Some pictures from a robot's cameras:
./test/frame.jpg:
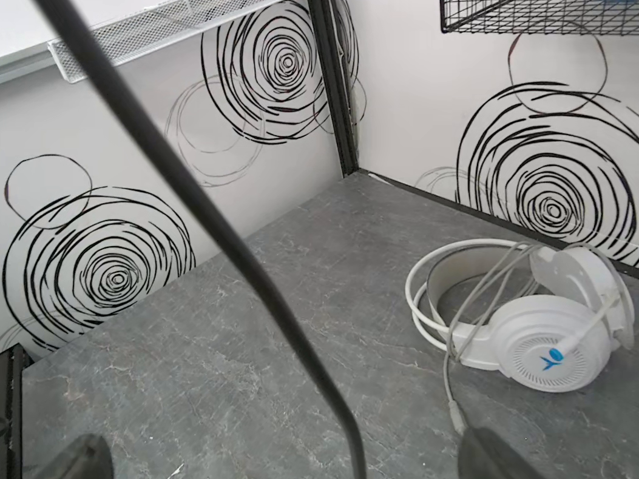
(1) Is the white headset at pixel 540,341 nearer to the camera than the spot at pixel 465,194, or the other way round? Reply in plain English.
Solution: The white headset at pixel 540,341, I think.
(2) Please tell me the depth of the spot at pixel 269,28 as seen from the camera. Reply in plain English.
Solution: That's 29.3 in.
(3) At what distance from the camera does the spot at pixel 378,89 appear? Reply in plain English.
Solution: About 31.7 in.
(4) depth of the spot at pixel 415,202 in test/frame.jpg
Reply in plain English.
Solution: 29.4 in from the camera.
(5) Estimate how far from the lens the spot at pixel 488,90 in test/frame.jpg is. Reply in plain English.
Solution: 24.5 in or so.
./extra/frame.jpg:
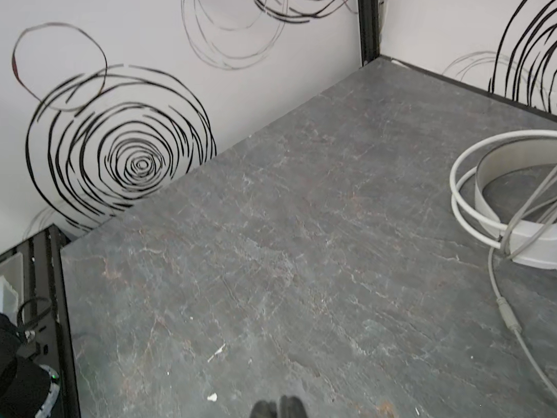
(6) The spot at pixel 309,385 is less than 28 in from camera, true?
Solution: Yep
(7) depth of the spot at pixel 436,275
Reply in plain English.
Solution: About 15.0 in.
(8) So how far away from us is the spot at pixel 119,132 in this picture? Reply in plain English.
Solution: Maybe 23.7 in.
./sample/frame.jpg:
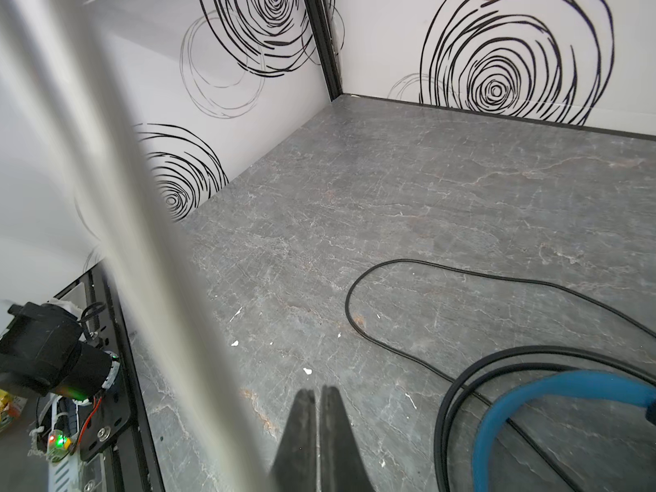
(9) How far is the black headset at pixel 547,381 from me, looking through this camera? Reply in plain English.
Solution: Roughly 8.7 in.
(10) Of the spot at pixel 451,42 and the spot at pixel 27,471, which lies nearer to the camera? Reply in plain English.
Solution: The spot at pixel 27,471, by the look of it.
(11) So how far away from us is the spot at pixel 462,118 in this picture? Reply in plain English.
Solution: Around 21.1 in.
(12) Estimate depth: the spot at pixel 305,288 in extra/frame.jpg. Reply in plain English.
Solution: Its depth is about 16.2 in.
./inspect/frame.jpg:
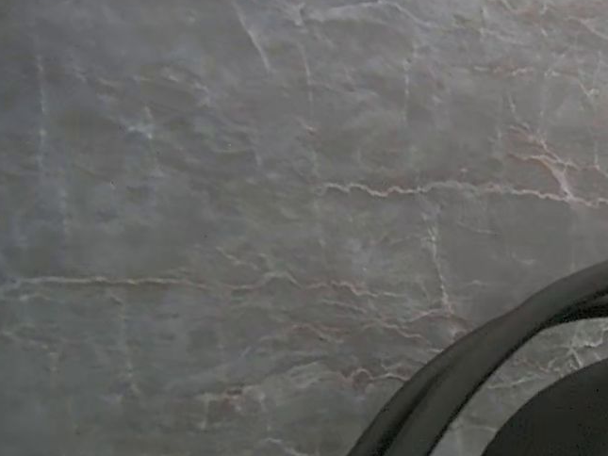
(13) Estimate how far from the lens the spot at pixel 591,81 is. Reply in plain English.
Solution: Looks like 7.1 in.
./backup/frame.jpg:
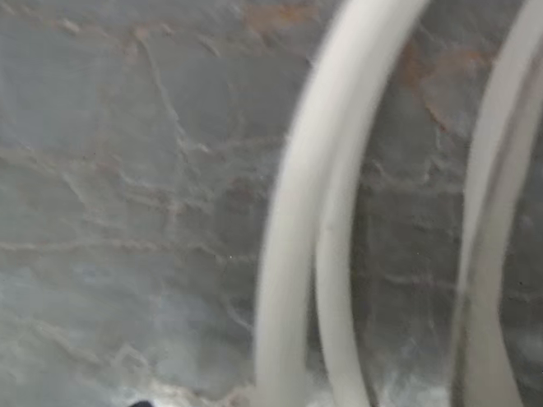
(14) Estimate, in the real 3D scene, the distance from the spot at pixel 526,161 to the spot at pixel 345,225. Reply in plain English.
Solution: My estimate is 1.5 in.
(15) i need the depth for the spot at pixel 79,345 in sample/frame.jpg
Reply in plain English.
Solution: The spot at pixel 79,345 in sample/frame.jpg sits about 14.0 in away.
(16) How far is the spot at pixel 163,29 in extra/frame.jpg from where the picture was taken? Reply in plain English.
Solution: Depth: 22.2 in.
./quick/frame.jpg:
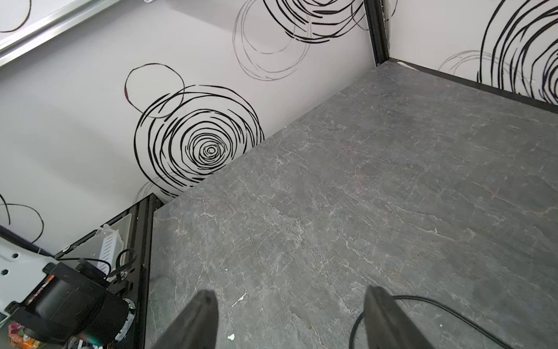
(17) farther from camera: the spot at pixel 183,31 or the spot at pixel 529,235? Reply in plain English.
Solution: It's the spot at pixel 183,31.
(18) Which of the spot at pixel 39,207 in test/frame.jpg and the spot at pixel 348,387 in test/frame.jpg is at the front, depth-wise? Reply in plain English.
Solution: The spot at pixel 348,387 in test/frame.jpg, by the look of it.
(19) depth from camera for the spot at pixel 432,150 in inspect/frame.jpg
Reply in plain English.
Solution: Maybe 6.4 in.
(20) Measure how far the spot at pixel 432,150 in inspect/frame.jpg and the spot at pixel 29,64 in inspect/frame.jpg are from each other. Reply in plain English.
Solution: I'd say 3.3 in.
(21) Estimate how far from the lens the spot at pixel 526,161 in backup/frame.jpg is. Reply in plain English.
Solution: Roughly 4.0 in from the viewpoint.
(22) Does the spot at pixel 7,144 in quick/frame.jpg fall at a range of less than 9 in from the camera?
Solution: Nope
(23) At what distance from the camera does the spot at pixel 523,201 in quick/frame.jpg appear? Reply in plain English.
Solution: The camera is 12.4 in from the spot at pixel 523,201 in quick/frame.jpg.
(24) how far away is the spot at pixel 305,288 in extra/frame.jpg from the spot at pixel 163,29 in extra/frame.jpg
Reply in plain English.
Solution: Best guess: 17.7 in.
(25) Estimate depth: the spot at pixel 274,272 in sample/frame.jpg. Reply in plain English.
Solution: 17.2 in, roughly.
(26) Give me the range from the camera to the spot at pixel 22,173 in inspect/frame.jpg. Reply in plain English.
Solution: 5.6 in from the camera.
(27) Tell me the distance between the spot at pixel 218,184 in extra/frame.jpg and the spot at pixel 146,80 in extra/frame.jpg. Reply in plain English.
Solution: Roughly 8.1 in.
